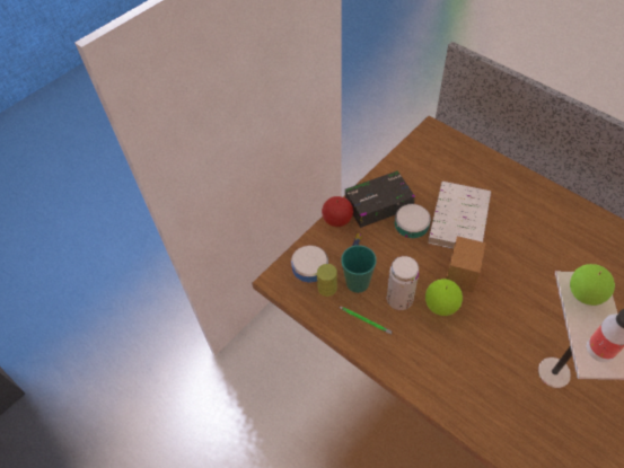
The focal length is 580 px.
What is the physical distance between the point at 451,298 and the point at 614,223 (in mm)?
511

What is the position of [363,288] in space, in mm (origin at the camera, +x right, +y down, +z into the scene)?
(118, 122, 1300)

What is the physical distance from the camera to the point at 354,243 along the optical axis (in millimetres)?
1381

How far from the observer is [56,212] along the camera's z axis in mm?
2616

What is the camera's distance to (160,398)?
209.8 cm

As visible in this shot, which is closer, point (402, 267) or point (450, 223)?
point (402, 267)

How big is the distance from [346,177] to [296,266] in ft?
4.587

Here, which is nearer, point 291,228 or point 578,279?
point 578,279

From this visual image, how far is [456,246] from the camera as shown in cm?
127.4

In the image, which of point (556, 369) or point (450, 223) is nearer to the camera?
point (556, 369)

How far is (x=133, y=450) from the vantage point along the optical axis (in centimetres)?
199.7

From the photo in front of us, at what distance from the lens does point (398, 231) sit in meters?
1.400

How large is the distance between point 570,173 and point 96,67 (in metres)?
1.169

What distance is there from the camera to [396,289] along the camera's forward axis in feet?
3.985

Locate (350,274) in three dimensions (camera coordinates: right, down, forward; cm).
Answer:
(8.4, 8.7, 124.3)

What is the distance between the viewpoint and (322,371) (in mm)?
2127

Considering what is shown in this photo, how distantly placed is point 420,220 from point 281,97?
0.551 meters
